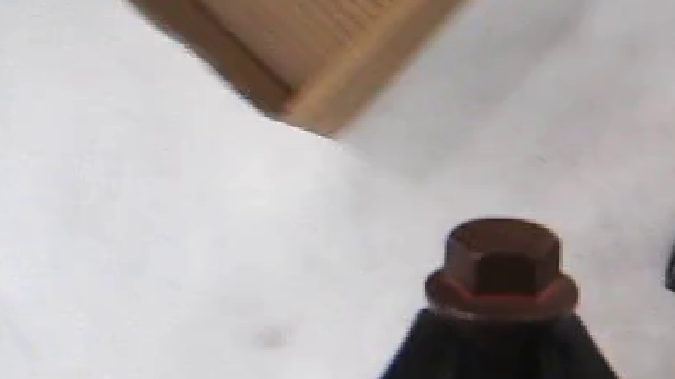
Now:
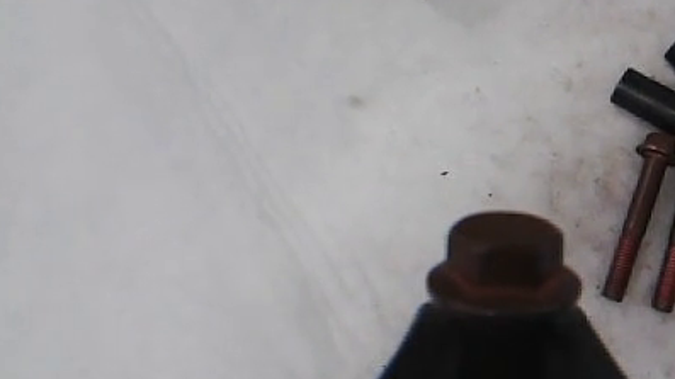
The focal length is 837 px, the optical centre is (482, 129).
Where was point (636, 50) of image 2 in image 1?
out of view
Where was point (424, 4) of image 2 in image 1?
[340, 151]
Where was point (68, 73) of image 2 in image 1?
out of view
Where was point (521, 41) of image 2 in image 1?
[504, 193]
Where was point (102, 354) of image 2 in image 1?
out of view
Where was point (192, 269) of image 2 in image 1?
out of view
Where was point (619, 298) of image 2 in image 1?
out of view
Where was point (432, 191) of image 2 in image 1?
out of view
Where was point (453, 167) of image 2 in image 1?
out of view
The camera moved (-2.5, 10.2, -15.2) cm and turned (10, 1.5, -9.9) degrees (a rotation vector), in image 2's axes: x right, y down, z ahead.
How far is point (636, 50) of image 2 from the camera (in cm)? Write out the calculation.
In image 1: out of view, so can't triangulate
Estimated depth ≈ 38.9 cm
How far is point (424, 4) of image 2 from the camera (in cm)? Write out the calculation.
In image 1: (340, 151)
Lens distortion: small
Corrected for the turn = (340, 151) rotated by (-10, -1.5, 9.9) degrees = (300, 272)
Parallax in y = 272 - 4 = 268 px
Pixels from centre = 272 - 129 = 143 px
Depth = (focal length × move down - pixels from centre × move ahead) / parallax = (837 × 10.2 - 143 × (-15.2)) / 268 = (8537.4 - (-2173.6)) / 268 = 10711 / 268 = 40.0 cm
